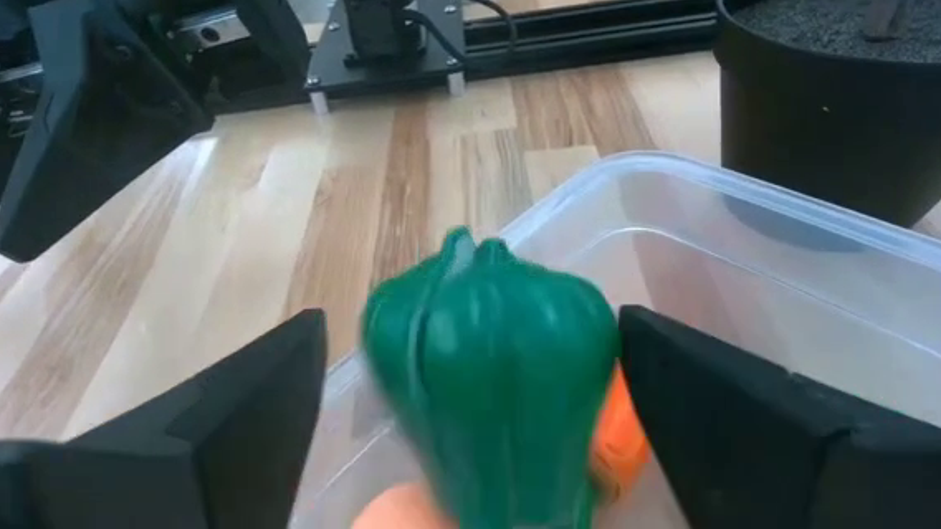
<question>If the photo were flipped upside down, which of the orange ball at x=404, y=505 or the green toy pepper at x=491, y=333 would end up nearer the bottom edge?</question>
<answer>The green toy pepper.</answer>
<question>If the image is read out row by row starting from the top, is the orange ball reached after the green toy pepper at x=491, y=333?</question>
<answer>Yes.</answer>
